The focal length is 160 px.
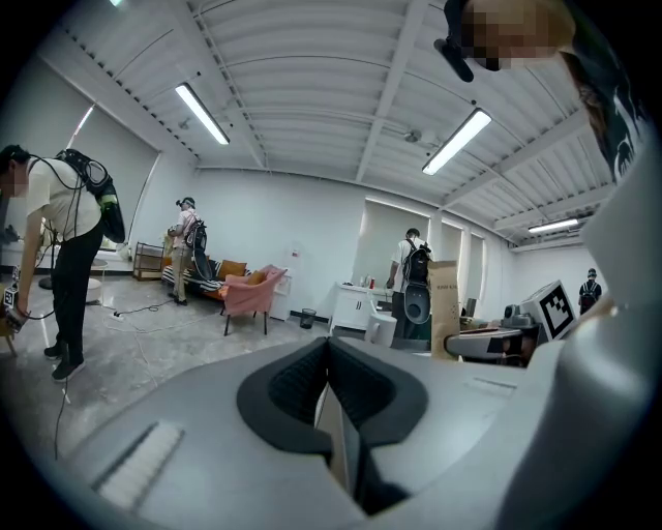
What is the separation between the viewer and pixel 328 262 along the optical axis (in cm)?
287.5

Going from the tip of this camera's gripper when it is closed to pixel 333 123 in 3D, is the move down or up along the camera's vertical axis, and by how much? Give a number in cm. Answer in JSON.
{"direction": "up", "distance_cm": 193.8}

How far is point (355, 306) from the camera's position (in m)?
2.330

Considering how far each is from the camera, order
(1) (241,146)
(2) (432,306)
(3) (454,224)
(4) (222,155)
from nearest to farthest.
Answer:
(2) (432,306) < (1) (241,146) < (4) (222,155) < (3) (454,224)

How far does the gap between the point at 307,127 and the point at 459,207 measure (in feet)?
11.433

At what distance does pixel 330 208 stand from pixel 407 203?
1695 millimetres

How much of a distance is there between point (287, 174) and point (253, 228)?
4.291 ft

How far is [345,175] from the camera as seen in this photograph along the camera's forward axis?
9.116 feet

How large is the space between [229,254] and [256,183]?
155.6 cm

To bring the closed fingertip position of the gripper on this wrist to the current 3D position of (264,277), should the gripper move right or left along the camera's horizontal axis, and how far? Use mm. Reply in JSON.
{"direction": "left", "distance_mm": 889}

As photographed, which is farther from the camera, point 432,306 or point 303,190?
point 303,190

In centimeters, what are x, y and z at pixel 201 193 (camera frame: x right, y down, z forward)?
(-288.8, -157.3, 285.9)

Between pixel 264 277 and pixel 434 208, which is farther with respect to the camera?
pixel 434 208

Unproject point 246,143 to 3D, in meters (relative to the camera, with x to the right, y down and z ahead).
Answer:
(-1.303, -1.927, 2.027)

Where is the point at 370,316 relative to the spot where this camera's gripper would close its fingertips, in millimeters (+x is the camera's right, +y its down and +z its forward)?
(127, 115, 342)

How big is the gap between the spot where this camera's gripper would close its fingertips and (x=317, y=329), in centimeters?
249.0

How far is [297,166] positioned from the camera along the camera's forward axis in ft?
9.092

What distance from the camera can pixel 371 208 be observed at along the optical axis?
120.49 inches

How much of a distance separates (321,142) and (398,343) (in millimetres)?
2773

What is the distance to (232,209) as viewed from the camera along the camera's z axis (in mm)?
2863

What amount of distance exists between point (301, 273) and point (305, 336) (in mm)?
1162

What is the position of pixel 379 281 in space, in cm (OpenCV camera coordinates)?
(102.8, 38.9, 295.9)

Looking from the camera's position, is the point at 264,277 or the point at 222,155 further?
the point at 222,155

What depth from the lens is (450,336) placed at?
161mm

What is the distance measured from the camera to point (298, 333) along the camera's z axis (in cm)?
207.1

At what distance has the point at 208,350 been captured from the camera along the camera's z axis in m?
1.121

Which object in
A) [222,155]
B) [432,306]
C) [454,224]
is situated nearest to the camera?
[432,306]
